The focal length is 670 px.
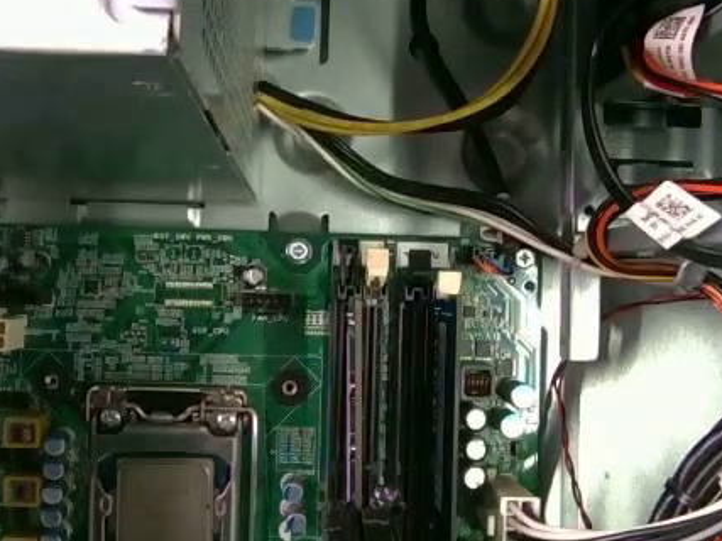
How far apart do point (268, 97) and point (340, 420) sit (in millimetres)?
102

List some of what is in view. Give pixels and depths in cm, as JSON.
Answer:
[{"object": "processor", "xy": [163, 509], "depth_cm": 20.2}]

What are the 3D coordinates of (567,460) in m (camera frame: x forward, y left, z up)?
(0.229, -0.069, -0.064)

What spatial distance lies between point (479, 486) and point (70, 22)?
0.584 ft

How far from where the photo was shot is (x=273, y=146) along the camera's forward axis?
224 mm

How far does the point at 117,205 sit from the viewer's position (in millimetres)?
212

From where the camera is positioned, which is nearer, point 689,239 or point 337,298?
point 689,239

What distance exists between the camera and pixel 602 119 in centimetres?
22.9

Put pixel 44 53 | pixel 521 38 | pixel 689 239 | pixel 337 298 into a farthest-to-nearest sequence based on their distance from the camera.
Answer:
pixel 521 38, pixel 337 298, pixel 689 239, pixel 44 53

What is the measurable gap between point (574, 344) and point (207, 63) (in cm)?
17.0

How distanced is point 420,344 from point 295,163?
0.240ft

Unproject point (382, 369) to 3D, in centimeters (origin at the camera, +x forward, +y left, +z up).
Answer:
(21.1, -0.7, -3.1)

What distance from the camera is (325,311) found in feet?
0.703

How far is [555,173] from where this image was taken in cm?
23.2

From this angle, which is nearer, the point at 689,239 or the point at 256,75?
the point at 689,239

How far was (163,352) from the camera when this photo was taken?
209mm

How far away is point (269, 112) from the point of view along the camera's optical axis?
20.2 centimetres

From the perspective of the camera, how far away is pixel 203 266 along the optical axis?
0.211 meters
